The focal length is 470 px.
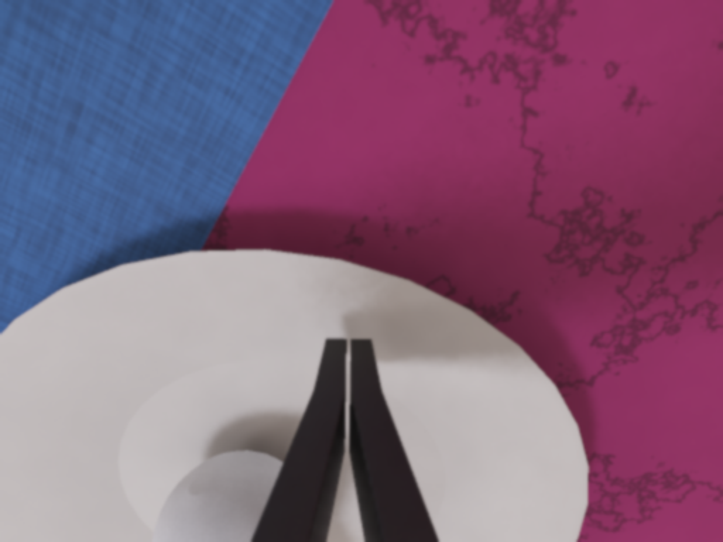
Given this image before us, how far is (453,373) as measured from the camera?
6.15 inches

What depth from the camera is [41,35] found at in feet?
0.40

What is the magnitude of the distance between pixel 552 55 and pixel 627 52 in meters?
0.02

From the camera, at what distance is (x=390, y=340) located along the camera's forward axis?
151 mm

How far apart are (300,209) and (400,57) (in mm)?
51

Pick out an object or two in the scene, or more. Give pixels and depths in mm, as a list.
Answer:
- plate [245,380]: 170 mm

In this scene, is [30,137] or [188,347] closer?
[30,137]

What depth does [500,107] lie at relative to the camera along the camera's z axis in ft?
0.43

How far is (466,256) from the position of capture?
15.1 cm

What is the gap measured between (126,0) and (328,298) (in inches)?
3.66

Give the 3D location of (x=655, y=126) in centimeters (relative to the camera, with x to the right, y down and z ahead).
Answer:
(8.2, -4.0, 13.2)

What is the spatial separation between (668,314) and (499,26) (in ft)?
0.36

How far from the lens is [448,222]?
0.479 ft

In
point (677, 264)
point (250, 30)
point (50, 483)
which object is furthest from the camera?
point (50, 483)

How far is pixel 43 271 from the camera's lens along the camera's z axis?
15.5 cm

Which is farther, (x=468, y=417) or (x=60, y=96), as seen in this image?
(x=468, y=417)

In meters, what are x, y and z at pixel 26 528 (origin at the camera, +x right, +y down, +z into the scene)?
(-0.135, 0.104, 0.191)

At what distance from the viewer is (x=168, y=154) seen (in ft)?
0.45
